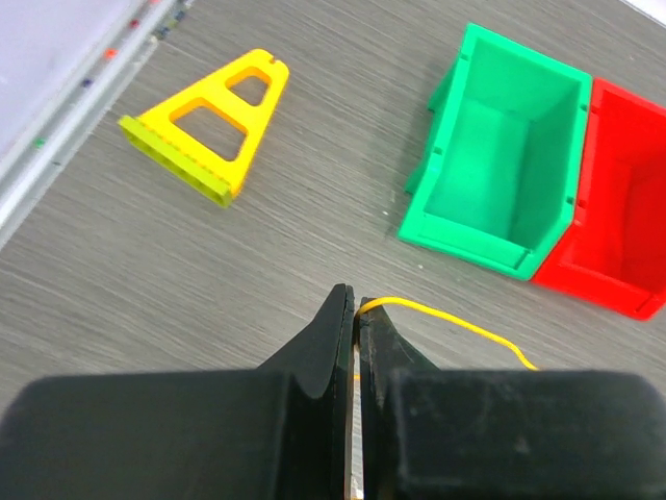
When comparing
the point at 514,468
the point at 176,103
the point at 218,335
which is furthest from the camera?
the point at 176,103

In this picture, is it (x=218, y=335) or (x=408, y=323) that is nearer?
(x=218, y=335)

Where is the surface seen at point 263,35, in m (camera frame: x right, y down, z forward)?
(-0.063, -0.198, 0.420)

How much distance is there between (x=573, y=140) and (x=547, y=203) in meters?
0.055

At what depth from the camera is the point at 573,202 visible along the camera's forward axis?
13.25 inches

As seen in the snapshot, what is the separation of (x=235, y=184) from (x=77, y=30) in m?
0.205

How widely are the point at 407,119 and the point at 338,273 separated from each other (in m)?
0.164

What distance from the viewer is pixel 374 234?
390 millimetres

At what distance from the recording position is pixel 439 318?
38.1 cm

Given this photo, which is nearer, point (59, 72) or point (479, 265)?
point (479, 265)

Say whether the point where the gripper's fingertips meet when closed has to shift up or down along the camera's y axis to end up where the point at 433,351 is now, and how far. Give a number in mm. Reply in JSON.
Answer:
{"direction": "down", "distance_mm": 67}

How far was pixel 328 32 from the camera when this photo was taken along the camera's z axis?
432mm

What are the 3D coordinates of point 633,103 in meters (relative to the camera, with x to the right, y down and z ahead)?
(0.261, -0.127, 0.369)

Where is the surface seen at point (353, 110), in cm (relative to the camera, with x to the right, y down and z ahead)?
(2.0, -12.8, 41.5)

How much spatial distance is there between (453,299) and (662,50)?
1.358ft

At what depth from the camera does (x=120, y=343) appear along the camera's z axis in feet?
1.117

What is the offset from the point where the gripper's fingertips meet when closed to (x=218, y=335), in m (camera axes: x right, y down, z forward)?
(-0.095, 0.047, 0.202)

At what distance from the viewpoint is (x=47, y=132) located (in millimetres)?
385

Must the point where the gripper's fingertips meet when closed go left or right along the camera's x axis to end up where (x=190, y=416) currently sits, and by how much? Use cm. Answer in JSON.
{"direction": "left", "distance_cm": 1.8}

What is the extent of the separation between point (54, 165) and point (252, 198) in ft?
0.507

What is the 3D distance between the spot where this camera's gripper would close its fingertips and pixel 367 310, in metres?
0.028

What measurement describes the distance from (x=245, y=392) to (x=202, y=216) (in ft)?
1.159

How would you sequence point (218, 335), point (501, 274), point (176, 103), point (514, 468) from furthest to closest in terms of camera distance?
point (501, 274) → point (176, 103) → point (218, 335) → point (514, 468)

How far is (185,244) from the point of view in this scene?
0.365 m

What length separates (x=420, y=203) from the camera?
0.342 metres

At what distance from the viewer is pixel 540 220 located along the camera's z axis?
36.1cm

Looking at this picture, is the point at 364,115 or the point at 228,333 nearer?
the point at 228,333
